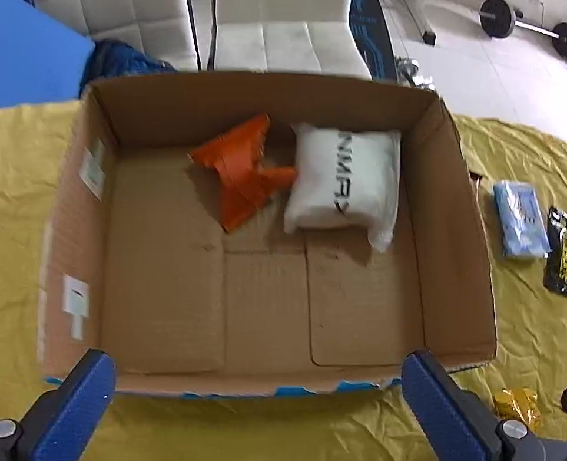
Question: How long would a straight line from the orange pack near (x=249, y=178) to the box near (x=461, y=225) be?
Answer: around 184 mm

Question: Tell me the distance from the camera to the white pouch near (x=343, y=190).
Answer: around 299 mm

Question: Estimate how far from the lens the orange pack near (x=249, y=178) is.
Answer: around 302 mm

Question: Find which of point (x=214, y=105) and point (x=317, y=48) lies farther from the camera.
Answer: point (x=317, y=48)

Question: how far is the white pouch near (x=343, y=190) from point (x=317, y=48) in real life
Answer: around 726 mm

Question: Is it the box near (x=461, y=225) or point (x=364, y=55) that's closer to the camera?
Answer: the box near (x=461, y=225)

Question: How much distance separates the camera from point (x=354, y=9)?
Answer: around 1321 mm

